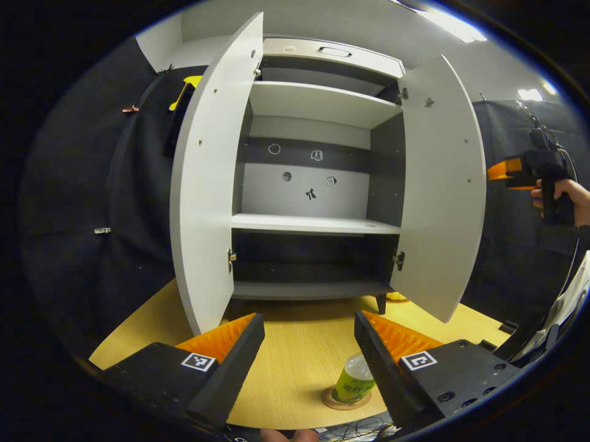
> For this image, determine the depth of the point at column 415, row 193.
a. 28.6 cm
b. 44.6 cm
b.
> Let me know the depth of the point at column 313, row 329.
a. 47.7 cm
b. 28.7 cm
a.
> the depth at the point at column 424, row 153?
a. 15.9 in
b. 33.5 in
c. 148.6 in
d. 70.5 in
a.
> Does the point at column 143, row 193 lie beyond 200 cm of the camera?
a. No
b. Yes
a.
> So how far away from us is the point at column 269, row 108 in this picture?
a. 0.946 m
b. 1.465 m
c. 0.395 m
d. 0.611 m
d.
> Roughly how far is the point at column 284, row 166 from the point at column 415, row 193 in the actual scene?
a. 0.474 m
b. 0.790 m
a.
